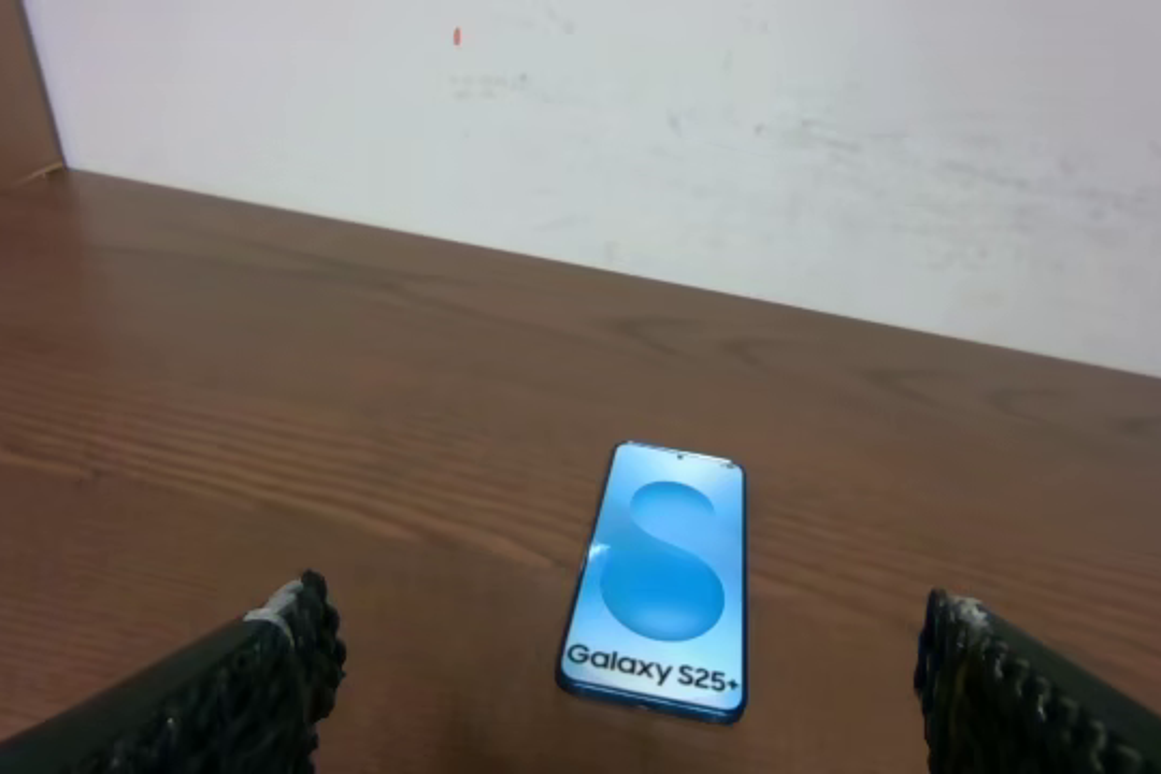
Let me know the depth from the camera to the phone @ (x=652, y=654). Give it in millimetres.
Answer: 278 millimetres
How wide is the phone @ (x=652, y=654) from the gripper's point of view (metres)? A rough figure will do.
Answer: 0.07 metres
